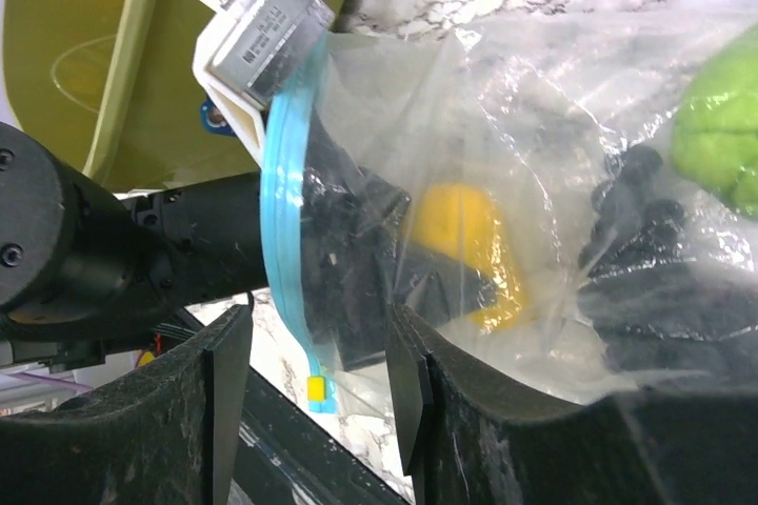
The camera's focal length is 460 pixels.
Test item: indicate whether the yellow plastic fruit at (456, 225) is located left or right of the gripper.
To reach the yellow plastic fruit at (456, 225), the hand has to go right.
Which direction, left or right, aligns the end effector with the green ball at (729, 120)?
Relative to the end effector, the green ball at (729, 120) falls on the right.
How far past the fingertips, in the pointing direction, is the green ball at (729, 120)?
Along where the gripper points, the separation between its tips and the green ball at (729, 120) is 51 mm.
